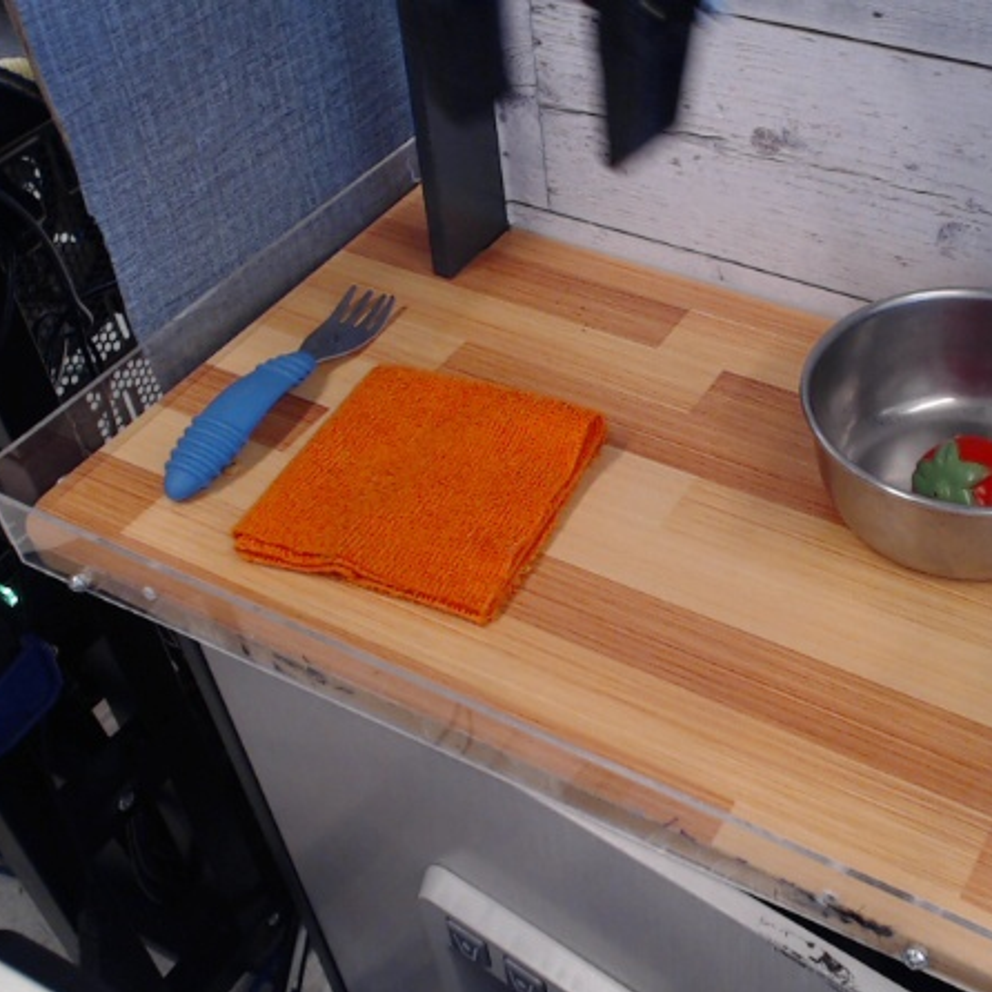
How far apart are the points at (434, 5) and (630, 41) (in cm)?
6.3
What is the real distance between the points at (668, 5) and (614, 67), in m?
0.019
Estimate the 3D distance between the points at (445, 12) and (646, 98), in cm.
6.5
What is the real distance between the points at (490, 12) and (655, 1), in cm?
7.1
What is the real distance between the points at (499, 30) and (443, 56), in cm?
2.2
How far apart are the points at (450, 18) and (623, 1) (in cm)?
6.5
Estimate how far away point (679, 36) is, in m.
0.324
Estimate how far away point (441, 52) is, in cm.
35.3
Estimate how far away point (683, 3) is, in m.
0.311
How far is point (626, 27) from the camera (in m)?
0.312
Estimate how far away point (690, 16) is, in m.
0.312
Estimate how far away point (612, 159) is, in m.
0.341
